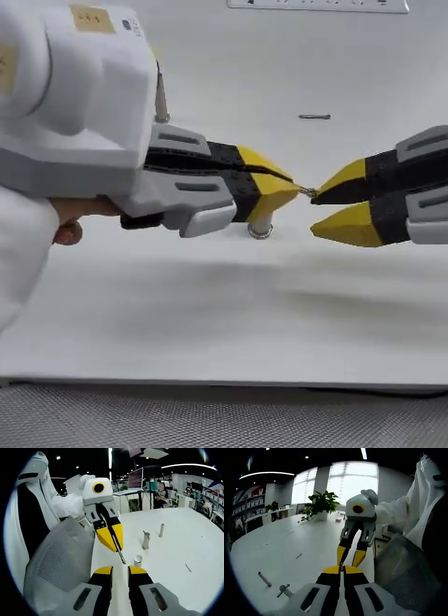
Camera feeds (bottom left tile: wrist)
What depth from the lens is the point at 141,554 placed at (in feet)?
0.79

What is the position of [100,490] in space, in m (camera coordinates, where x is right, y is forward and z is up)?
(-0.036, 0.144, 0.098)

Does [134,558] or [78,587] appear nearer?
[78,587]

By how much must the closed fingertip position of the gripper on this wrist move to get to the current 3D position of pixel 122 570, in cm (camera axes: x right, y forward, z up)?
(1.3, 8.0, -5.0)

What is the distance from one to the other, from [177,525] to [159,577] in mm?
348

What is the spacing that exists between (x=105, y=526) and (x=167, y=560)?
0.22m

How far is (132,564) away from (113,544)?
133 mm

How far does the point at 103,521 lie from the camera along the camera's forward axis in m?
0.14

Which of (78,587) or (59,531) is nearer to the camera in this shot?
(78,587)

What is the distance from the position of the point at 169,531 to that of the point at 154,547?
6.20 inches

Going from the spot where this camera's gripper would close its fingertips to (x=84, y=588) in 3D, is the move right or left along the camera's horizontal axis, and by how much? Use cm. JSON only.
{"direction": "left", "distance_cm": 3.4}

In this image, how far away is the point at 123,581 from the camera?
0.18 meters

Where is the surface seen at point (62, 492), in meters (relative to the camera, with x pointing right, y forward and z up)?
(-3.789, 3.556, 2.840)

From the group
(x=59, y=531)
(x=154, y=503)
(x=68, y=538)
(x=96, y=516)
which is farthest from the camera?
(x=154, y=503)

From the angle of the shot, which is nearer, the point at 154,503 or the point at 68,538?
the point at 68,538

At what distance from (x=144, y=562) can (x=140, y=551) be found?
0.05 m

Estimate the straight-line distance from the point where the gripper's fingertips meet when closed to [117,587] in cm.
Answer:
9.0

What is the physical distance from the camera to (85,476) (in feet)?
0.43

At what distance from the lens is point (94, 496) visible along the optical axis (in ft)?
0.50

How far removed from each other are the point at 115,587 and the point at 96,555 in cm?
14.7

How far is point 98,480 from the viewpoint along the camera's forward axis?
0.414 feet

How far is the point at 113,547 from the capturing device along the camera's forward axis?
0.12 metres

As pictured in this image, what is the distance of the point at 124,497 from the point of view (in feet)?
3.63

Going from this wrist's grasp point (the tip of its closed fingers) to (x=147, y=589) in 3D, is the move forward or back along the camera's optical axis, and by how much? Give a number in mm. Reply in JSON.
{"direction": "back", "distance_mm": 78}

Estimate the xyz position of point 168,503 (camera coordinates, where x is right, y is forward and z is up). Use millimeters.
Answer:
(1716, 1836, 999)

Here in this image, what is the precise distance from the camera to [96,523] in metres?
0.14

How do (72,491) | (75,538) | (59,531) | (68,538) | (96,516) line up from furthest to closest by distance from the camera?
(72,491) → (75,538) → (68,538) → (59,531) → (96,516)
